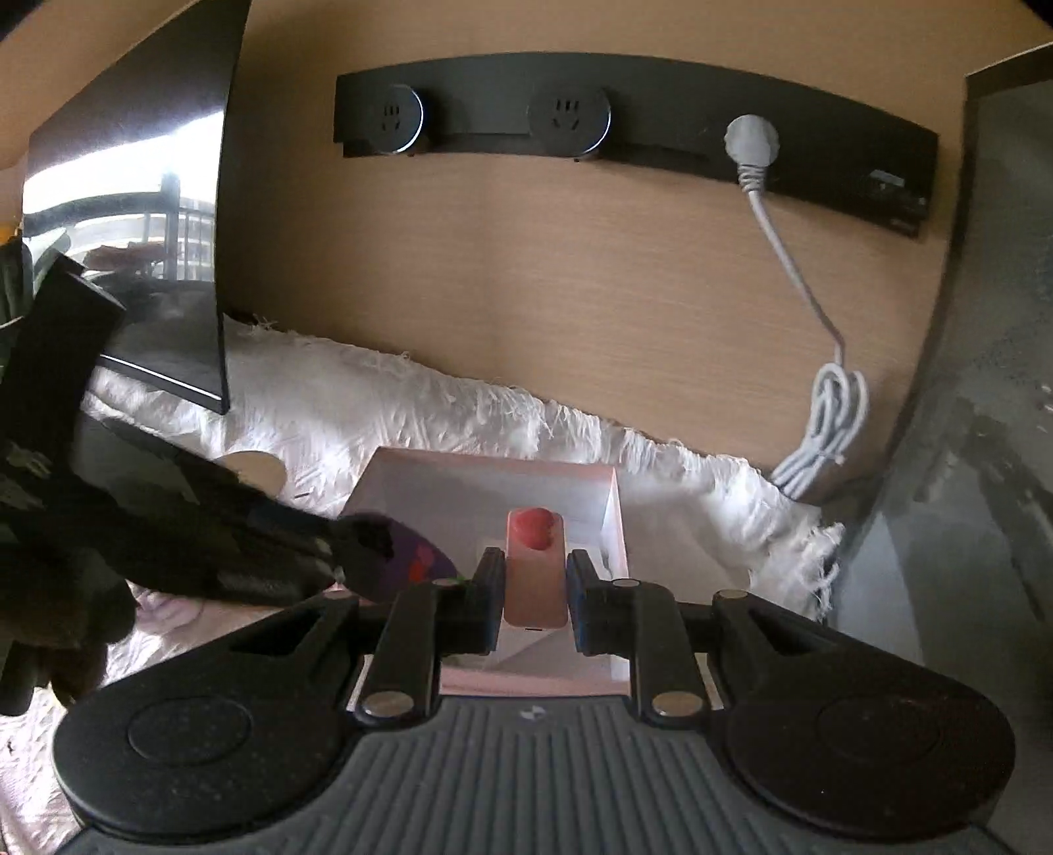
Operator: Panning which way, left or right, would be a mistake if you want the monitor centred in the shot?
[A] left
[B] right
Robot: [B]
Operator: If columns are counted from the image's left edge, is the red heart's column number minus the monitor's positive or negative?
[A] negative
[B] positive
Robot: [B]
